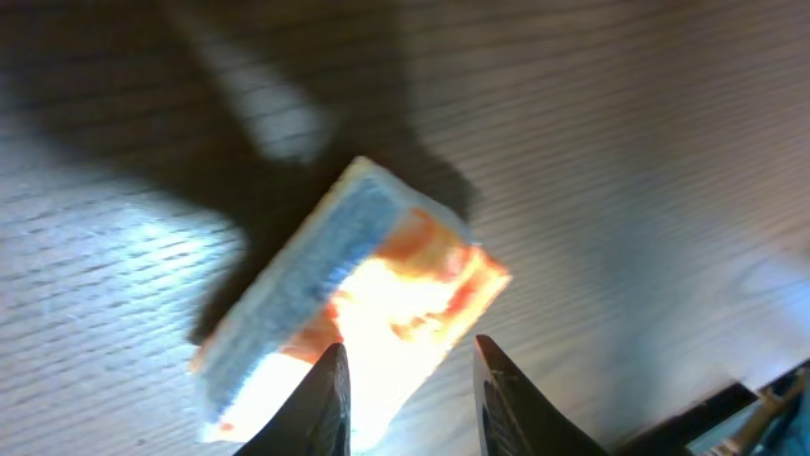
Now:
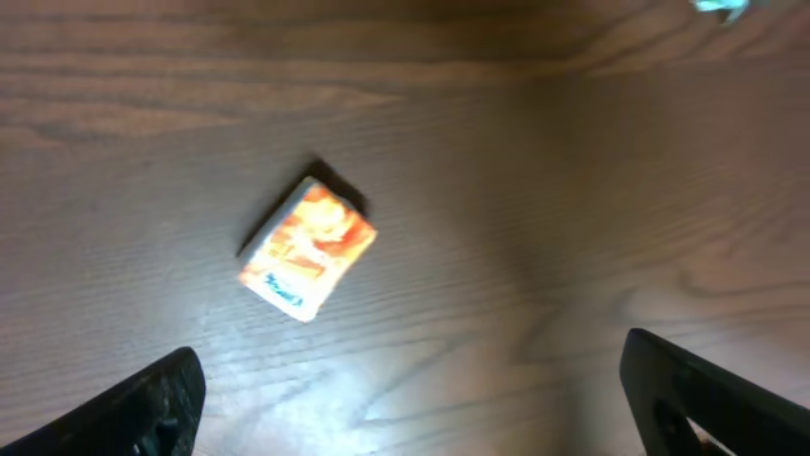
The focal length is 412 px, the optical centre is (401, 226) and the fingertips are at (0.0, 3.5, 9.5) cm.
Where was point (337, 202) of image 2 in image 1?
[451, 237]
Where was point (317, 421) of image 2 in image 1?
out of view
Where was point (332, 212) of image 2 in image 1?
[437, 262]
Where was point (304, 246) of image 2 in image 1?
[370, 343]
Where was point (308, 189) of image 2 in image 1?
[377, 214]
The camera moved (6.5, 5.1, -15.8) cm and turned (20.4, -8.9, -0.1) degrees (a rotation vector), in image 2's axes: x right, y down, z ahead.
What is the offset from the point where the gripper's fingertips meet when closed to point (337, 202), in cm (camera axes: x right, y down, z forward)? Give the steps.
In image 1: (451, 237)
Lens distortion: small
Corrected for the turn = (451, 237) rotated by (-20.4, 8.9, 0.1) degrees = (525, 395)
Parallax in y = 395 - 202 = 193 px
Pixels from centre = 395 - 226 = 169 px
Depth = (focal length · move down - pixels from centre · move ahead) / parallax = (412 · 5.1 - 169 · (-15.8)) / 193 = (2101.2 - (-2670.2)) / 193 = 4771.4 / 193 = 24.7 cm
Right of the camera = (x - centre x) · depth / focal length = (337 - 401) · 24.7 / 412 = -3.8 cm
Down from the camera = (y - centre y) · depth / focal length = (202 - 226) · 24.7 / 412 = -1.4 cm
Offset = (right, down, depth) - fingertips = (-3.8, -1.4, 24.7) - (0.0, 3.5, 9.5) = (-3.8, -4.9, 15.2) cm
Is that point where the fingertips would close? no
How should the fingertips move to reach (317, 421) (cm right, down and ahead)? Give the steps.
In image 1: out of view, so can't triangulate
Depth by eye ≈ 30.0 cm
Right of the camera = (x - centre x) · depth / focal length = (317 - 401) · 30.0 / 412 = -6.1 cm
Down from the camera = (y - centre y) · depth / focal length = (421 - 226) · 30.0 / 412 = 14.2 cm
Offset = (right, down, depth) - fingertips = (-6.1, 14.2, 30.0) - (0.0, 3.5, 9.5) = (-6.1, 10.7, 20.5) cm
Is that point where the fingertips would close? no
